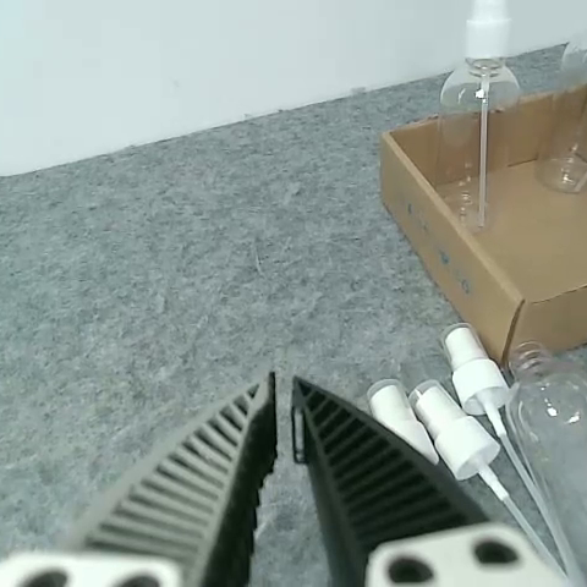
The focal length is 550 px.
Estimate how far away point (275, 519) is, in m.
0.259
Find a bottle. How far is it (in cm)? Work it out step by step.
Location: (478, 94)
Edges: (441, 106), (509, 118)
Apparent size = √((509 − 441)² + (118 − 106)²) = 69 px
Physical size ≈ 4.6 cm
Distance from the camera = focal length × physical size / apparent size = 550 × 4.6 / 69 = 36.7 cm
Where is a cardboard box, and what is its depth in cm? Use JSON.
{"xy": [560, 259], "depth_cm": 36.7}
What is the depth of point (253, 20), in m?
0.490
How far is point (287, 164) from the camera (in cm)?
45.6
